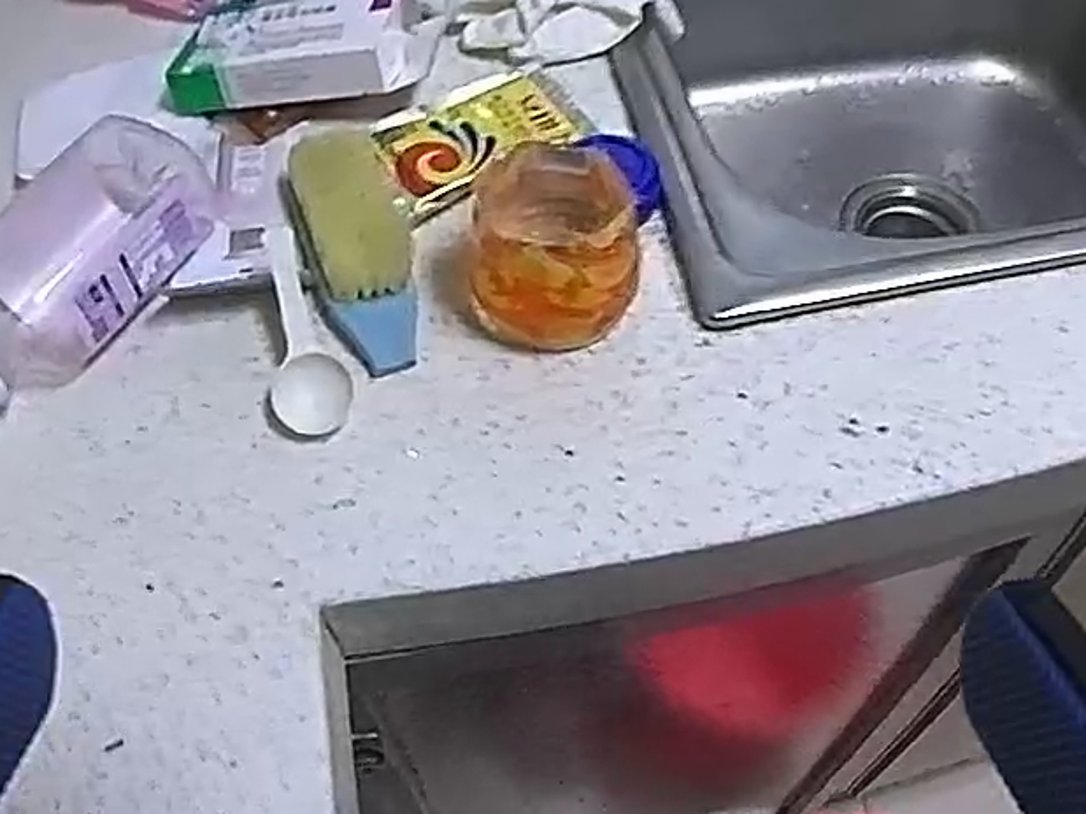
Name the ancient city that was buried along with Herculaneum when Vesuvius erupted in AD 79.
Pompeii was buried along with Herculaneum by that eruption.

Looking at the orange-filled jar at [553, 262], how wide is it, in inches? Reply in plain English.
2.4 in

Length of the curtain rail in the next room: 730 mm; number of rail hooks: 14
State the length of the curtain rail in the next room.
The curtain rail in the next room is 730 mm long.

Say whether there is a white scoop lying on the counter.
Yes, there is.

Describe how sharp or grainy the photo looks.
Somewhat soft and grainy

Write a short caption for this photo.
Cluttered speckled counter beside a metal sink

